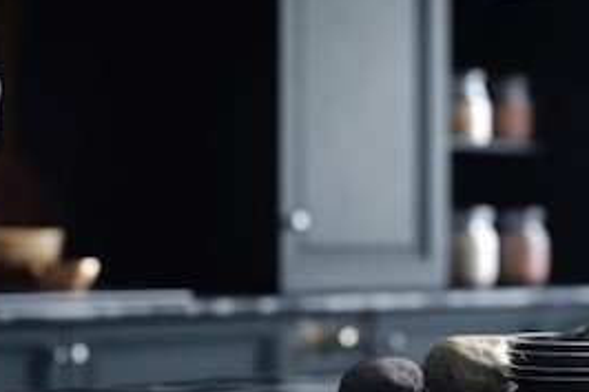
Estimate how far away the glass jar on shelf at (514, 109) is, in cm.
590.6
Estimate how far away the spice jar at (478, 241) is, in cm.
559.8
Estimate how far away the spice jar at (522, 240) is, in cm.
576.6
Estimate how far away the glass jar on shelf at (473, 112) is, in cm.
569.9
